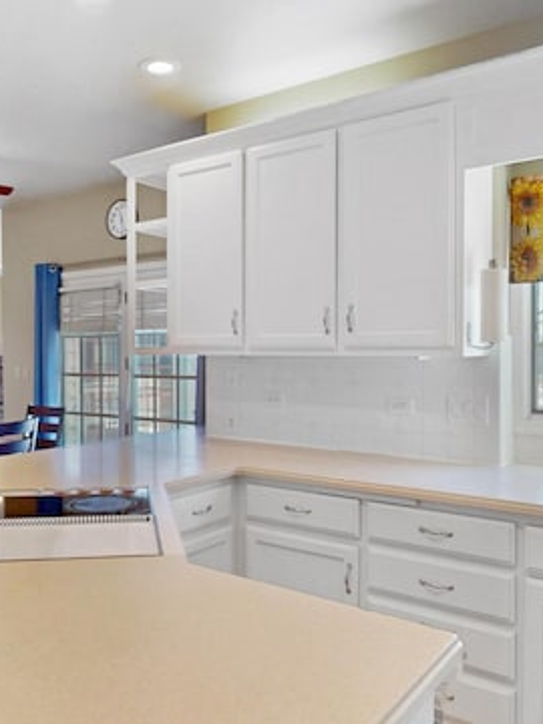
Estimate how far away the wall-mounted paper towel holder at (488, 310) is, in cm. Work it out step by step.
Opposite edges: (488, 258), (488, 351)
Physical span ≈ 34.0 cm
Span in the image = 351 − 258 = 93 px
Focal length ≈ 670 px
Depth = focal length × physical span / span in the image = 670 × 34.0 / 93 = 244.9 cm
